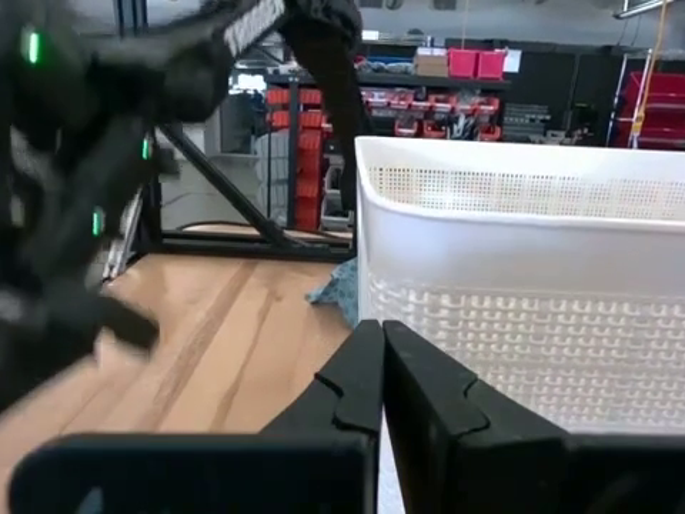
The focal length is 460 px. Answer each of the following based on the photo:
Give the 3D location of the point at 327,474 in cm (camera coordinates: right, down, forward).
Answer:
(-0.1, 1.7, 3.5)

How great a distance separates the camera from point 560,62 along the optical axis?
12.436 feet

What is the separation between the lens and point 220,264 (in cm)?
70.4

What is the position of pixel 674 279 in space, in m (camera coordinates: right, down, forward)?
(0.095, 0.006, 0.133)

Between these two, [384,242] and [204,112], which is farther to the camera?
[204,112]

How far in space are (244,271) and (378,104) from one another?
5.975ft

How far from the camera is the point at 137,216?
0.698 meters

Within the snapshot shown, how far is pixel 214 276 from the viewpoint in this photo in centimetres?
65.9

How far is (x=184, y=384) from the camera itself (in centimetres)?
41.2

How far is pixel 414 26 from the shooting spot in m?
4.221

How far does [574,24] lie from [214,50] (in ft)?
15.012

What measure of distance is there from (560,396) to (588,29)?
4.759m

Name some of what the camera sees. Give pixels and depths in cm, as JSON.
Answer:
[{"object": "tub wall", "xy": [588, 286], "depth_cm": 13.6}]

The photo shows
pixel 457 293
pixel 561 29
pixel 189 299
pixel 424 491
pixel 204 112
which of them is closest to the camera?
pixel 424 491

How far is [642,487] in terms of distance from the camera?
0.036 m

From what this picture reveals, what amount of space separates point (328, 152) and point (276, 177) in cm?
35.1

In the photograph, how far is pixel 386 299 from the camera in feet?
0.492

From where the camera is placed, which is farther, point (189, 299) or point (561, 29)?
point (561, 29)
